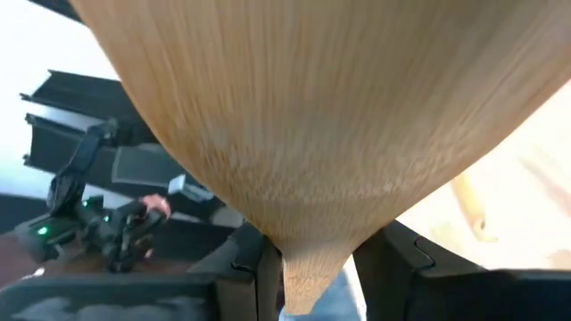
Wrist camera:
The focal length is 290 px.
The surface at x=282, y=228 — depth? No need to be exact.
8 centimeters
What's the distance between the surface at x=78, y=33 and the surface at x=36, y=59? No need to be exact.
48 centimeters
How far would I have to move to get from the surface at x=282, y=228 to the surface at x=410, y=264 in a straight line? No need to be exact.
3 centimeters
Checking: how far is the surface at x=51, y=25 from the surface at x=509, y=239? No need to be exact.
386 centimeters
